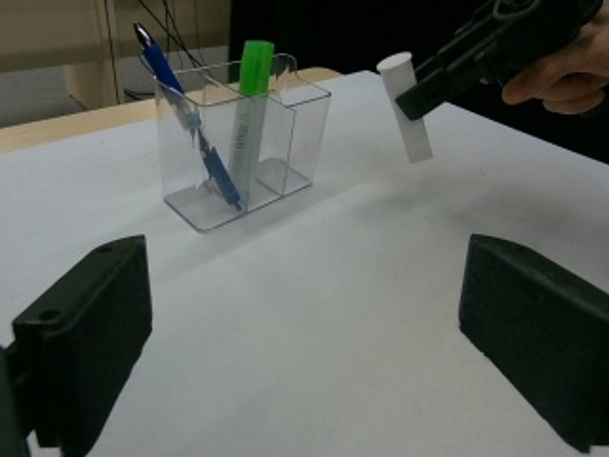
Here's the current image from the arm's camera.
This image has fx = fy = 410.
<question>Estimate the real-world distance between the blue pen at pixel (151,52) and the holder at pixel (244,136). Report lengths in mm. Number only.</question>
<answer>81</answer>
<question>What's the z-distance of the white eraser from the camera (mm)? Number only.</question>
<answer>315</answer>
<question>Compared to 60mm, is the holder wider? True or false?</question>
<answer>true</answer>
